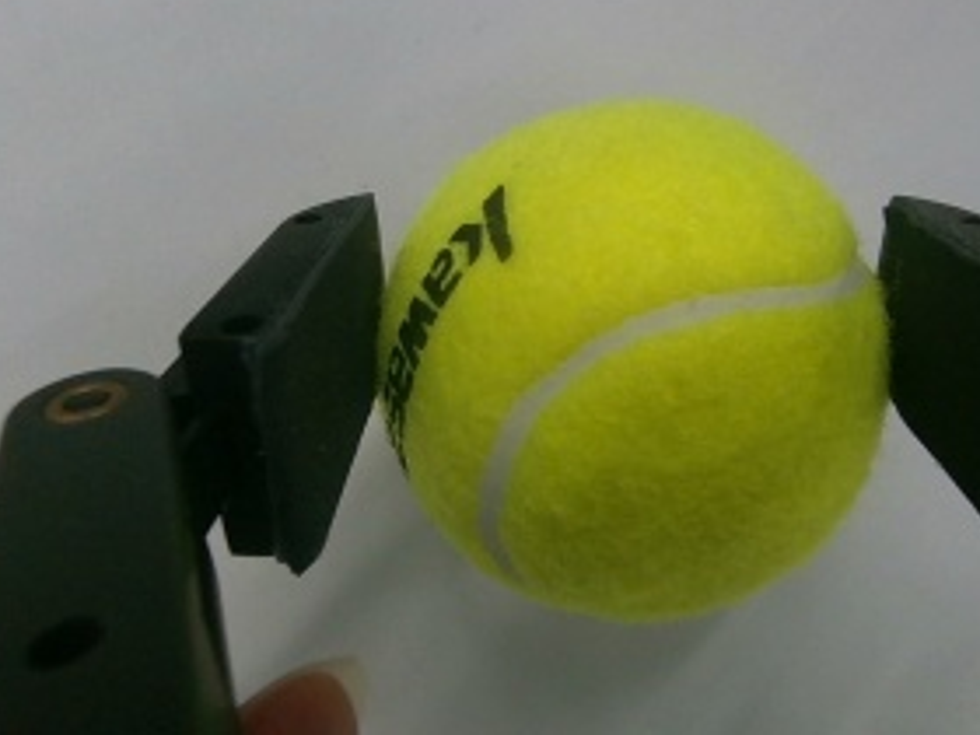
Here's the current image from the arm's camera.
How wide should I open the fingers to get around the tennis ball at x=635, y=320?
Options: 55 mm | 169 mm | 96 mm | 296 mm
55 mm
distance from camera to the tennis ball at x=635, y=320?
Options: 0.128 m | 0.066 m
0.066 m
